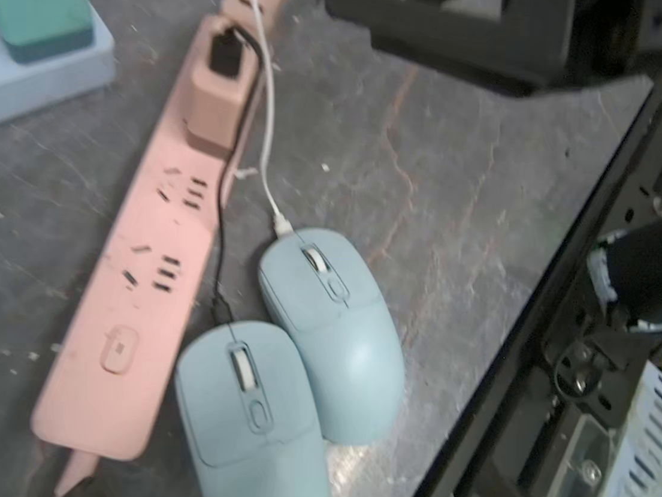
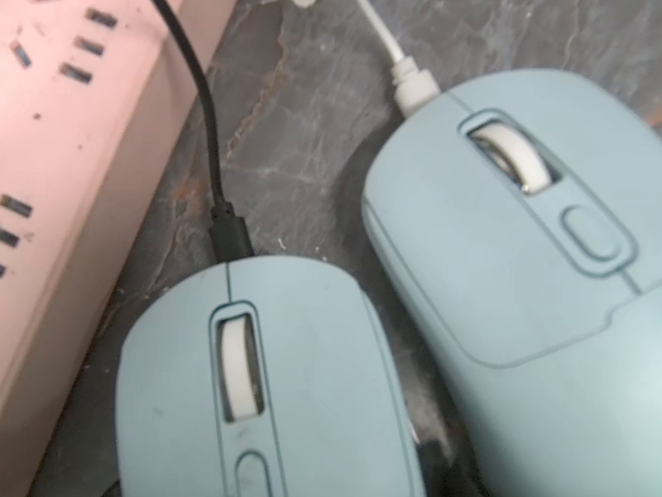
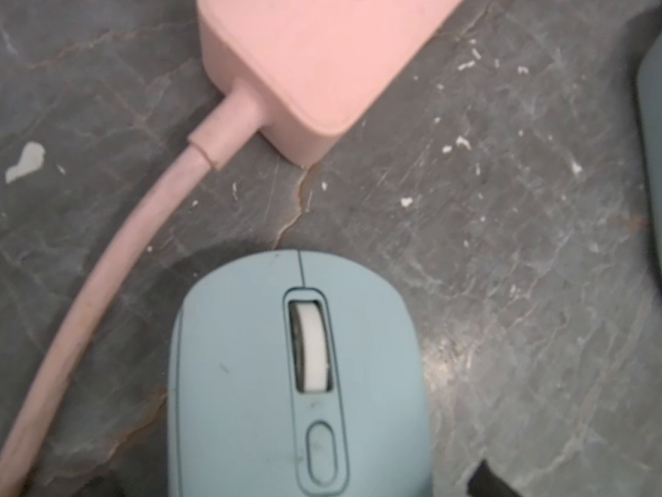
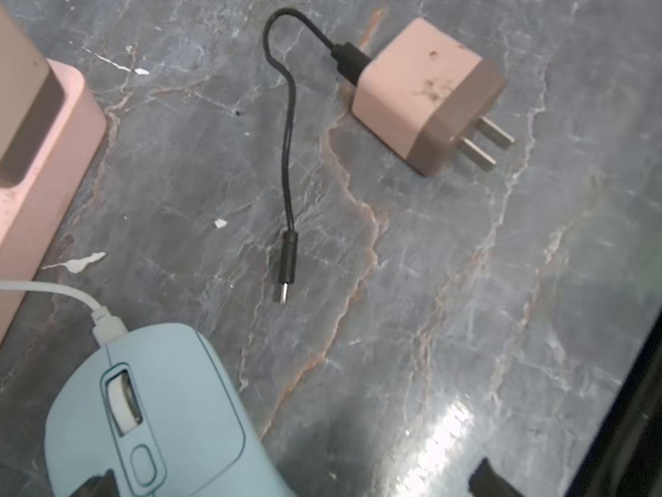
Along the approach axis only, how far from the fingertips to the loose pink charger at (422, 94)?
4.0 inches
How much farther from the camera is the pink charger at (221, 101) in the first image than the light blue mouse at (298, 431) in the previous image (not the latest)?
3.9 inches
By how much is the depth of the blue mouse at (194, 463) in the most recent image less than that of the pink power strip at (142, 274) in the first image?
2.8 inches
